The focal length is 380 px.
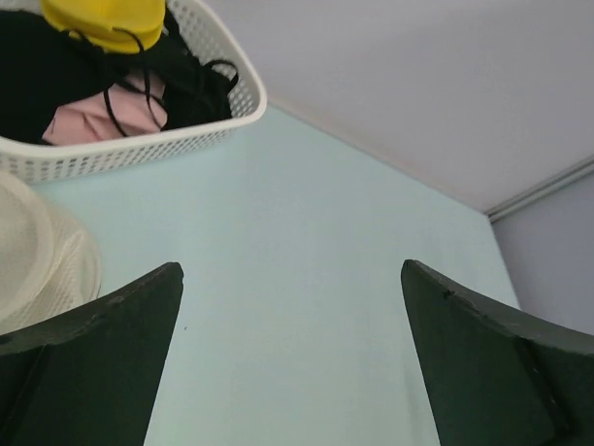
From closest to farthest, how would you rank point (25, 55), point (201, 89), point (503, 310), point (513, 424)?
point (513, 424) < point (503, 310) < point (25, 55) < point (201, 89)

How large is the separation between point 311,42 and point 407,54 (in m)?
0.156

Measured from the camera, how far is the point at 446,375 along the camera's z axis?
0.354ft

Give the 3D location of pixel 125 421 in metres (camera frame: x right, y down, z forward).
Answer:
(-0.046, 0.053, 0.100)

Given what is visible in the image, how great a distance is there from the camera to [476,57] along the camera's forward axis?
24.05 inches

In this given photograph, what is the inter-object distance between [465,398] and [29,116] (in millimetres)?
400

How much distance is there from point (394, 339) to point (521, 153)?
52.2 cm

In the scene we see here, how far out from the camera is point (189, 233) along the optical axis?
0.444 m

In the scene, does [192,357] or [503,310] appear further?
[192,357]

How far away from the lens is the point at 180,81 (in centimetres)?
42.7

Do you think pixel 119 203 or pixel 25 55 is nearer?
pixel 25 55

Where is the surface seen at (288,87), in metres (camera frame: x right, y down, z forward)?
(-0.014, -0.228, 0.641)

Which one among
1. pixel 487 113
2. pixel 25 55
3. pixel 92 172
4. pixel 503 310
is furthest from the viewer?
pixel 487 113

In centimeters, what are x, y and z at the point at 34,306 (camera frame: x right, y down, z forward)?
(-21.0, 6.7, 29.9)

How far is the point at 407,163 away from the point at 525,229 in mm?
374

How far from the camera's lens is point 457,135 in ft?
2.454

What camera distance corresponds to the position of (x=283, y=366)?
0.433 metres

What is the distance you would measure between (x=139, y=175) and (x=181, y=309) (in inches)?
6.49

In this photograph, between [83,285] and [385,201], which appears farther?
[385,201]

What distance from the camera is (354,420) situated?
454 millimetres

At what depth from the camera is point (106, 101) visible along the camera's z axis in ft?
1.224

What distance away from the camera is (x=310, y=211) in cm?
58.8

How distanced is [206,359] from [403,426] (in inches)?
11.26
